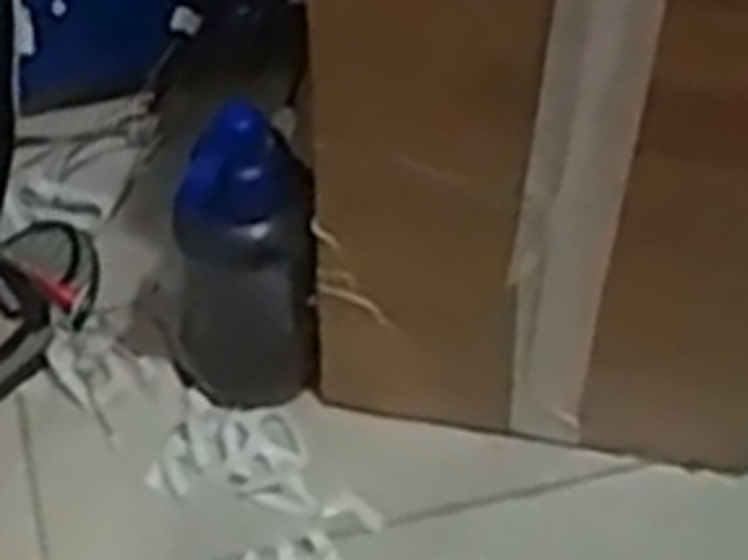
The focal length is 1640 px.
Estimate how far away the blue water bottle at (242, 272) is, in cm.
118.5
